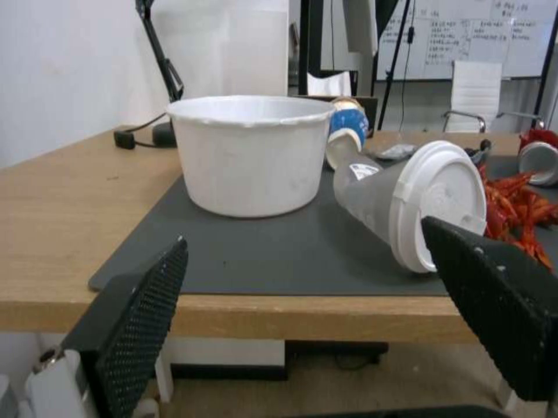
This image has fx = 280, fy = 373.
Is pixel column 203, row 114 nearer the camera than pixel column 507, row 217 is?
no

Can you tell me which is farther away, pixel column 96, row 320 or pixel column 477, row 78?
pixel column 477, row 78

What is the distance between the camera and pixel column 505, row 43?
90.9in

